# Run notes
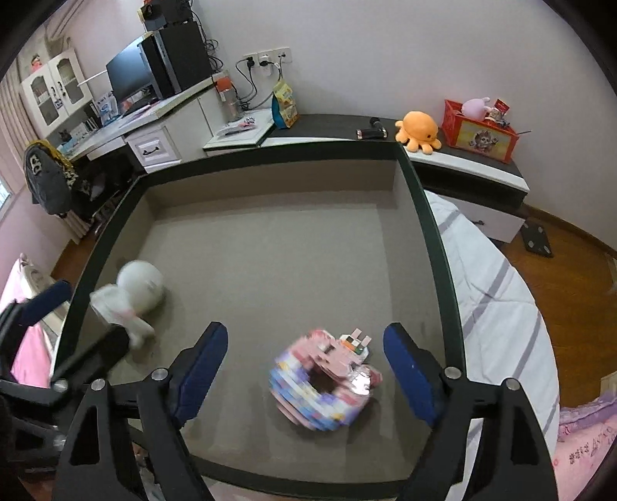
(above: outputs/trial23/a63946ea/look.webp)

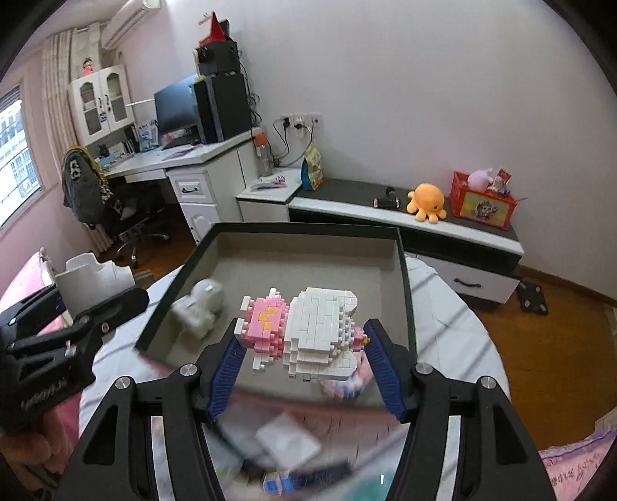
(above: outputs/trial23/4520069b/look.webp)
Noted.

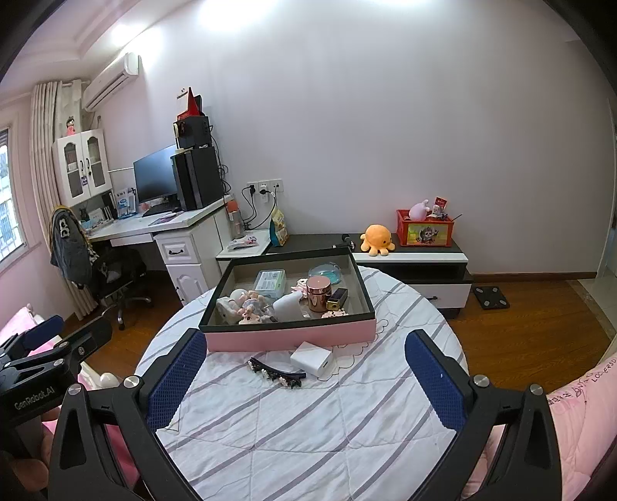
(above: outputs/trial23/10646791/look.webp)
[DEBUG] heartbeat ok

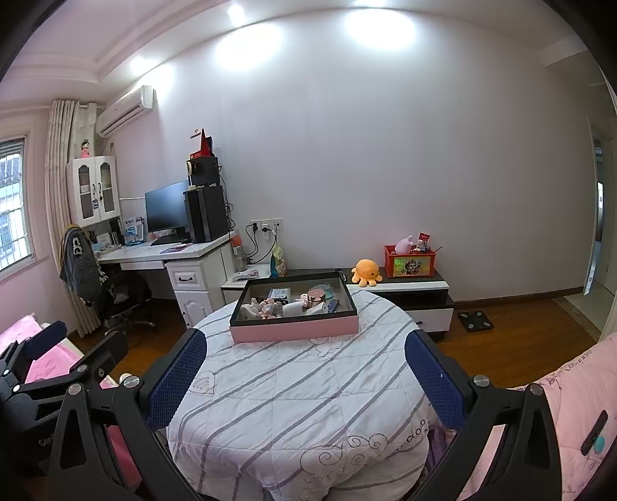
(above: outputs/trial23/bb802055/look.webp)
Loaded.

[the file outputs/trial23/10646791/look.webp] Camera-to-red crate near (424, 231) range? about 1.236 meters
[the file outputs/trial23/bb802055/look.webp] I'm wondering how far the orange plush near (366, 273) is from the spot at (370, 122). about 1.030 meters
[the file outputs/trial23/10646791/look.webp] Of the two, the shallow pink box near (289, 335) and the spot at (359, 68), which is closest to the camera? the shallow pink box near (289, 335)
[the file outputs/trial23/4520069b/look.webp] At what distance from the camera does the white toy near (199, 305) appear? about 0.253 meters
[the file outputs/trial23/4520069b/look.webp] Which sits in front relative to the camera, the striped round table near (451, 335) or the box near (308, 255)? the striped round table
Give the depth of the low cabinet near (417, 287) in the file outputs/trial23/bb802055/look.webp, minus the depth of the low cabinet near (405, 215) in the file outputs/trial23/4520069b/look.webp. 0.337 meters
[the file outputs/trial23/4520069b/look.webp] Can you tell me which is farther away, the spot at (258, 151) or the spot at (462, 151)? the spot at (258, 151)
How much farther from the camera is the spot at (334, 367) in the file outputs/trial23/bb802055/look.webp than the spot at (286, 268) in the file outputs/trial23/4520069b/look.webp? 0.063 meters
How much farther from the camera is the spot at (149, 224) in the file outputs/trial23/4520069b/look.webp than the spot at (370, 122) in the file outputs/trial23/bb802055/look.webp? 0.225 meters
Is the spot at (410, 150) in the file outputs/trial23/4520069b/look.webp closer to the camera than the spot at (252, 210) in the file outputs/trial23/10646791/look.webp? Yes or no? yes
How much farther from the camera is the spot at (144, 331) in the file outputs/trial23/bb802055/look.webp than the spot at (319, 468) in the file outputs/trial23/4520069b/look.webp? 1.608 meters
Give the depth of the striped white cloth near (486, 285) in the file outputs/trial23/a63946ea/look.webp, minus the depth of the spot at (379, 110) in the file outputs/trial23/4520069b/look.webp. -0.821 meters
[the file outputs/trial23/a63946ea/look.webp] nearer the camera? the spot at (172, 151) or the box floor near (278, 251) the box floor near (278, 251)
